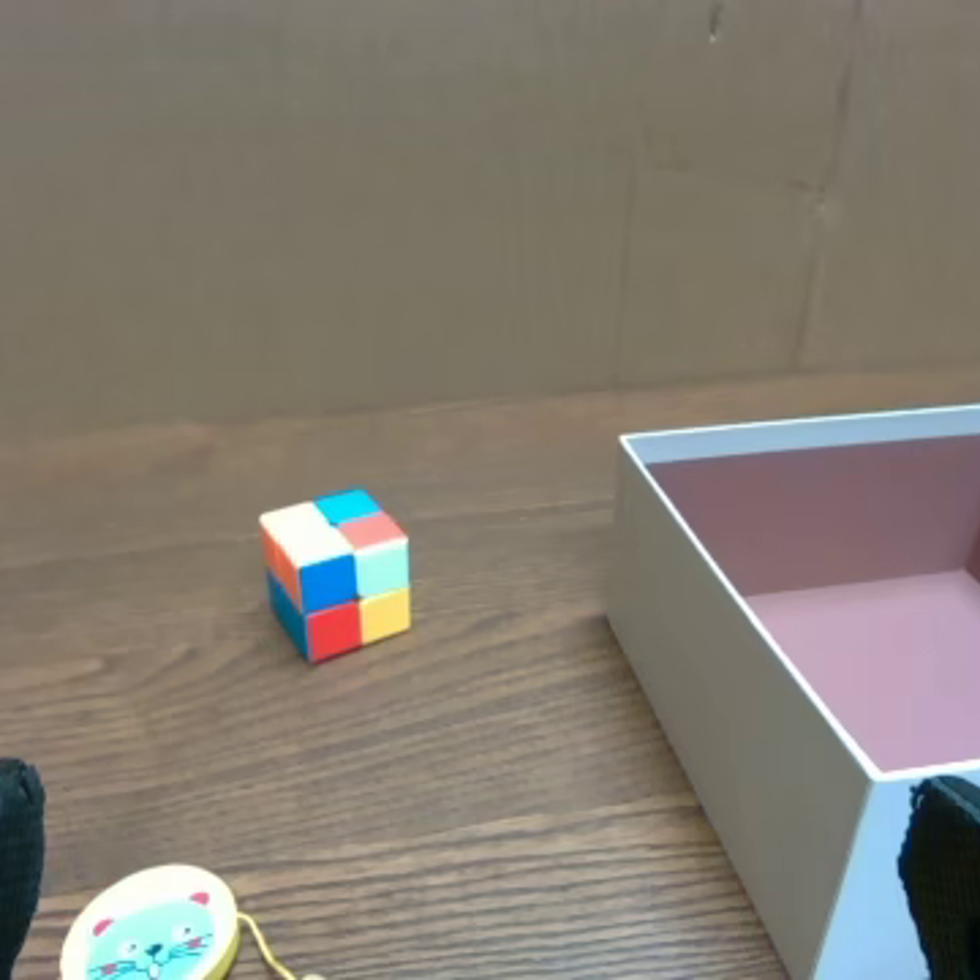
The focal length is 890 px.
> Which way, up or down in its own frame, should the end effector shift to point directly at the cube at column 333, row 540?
Down
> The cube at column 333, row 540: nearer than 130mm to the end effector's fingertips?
No
